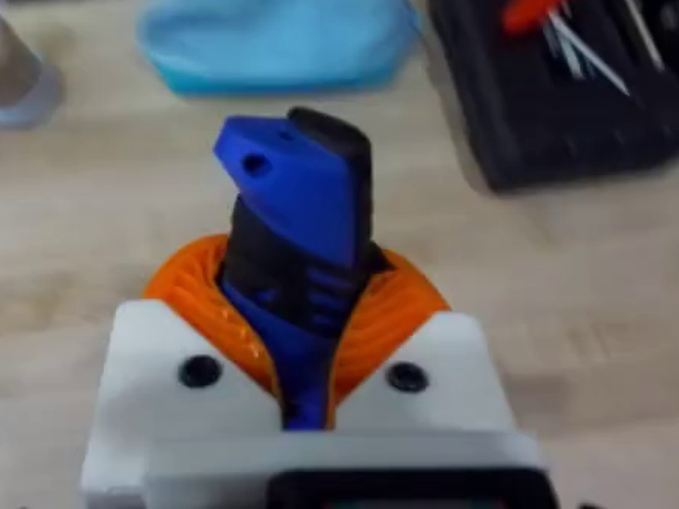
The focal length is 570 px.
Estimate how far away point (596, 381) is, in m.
0.44
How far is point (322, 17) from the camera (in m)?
0.46
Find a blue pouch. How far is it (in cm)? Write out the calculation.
Location: (274, 30)
Endpoints: (138, 37), (417, 24)
Apparent span = sqrt((417 - 138)^2 + (37 - 24)^2) = 279 px
Actual span: about 23.8 cm
Depth = focal length * actual span / apparent span = 570 * 23.8 / 279 = 48.6 cm
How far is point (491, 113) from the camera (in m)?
0.46
